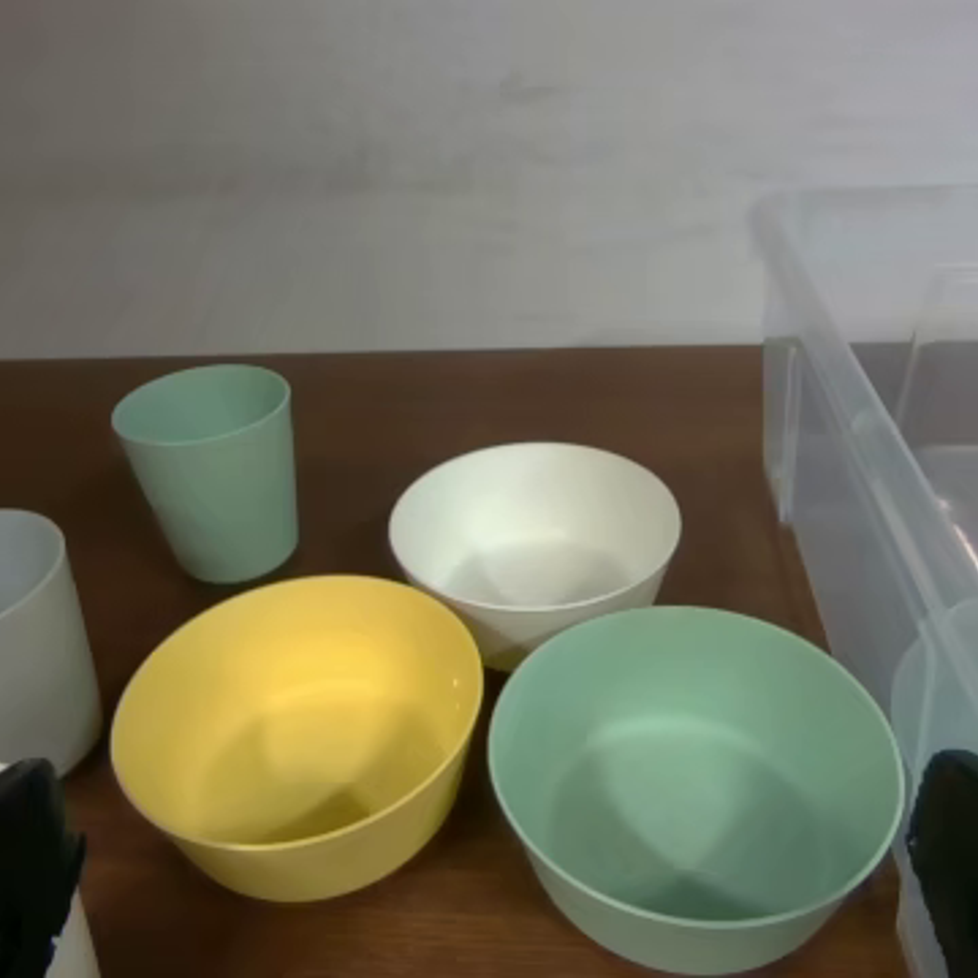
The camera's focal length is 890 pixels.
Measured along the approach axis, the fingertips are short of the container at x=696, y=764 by 0.163 m.
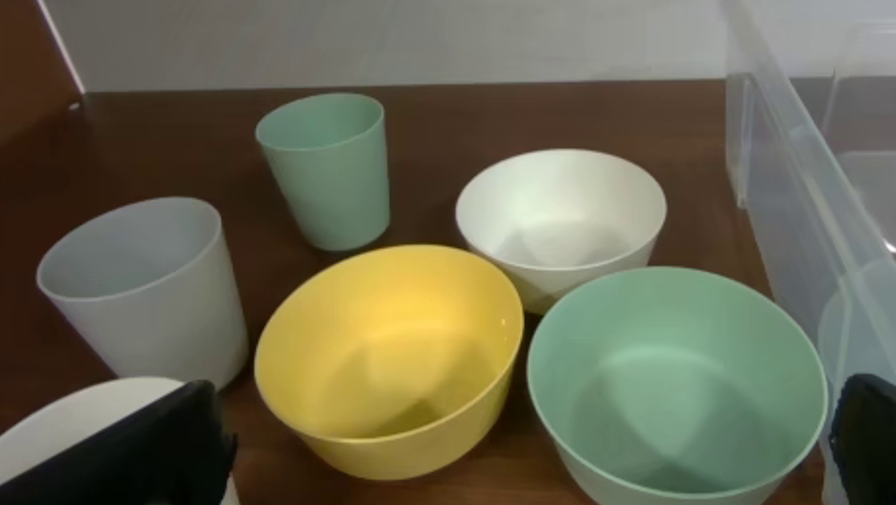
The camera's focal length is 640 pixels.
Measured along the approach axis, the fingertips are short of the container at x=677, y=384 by 0.162 m.
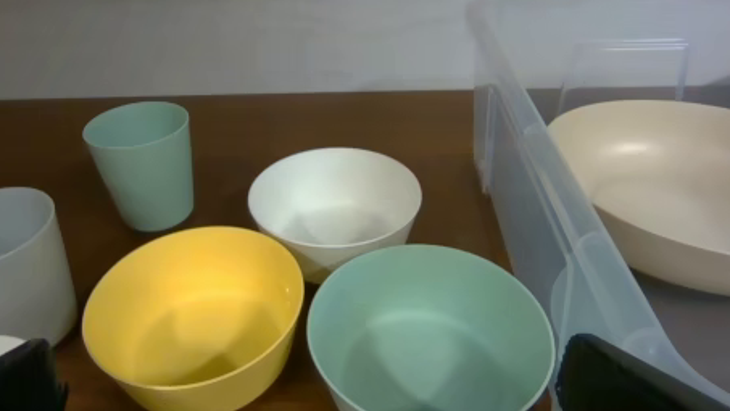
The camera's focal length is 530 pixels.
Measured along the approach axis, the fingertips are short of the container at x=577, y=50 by 0.366 m.
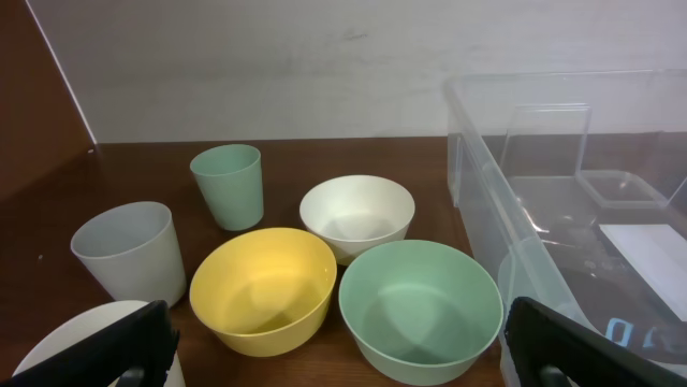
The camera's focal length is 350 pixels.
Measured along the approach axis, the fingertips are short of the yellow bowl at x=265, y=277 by 0.179 m.
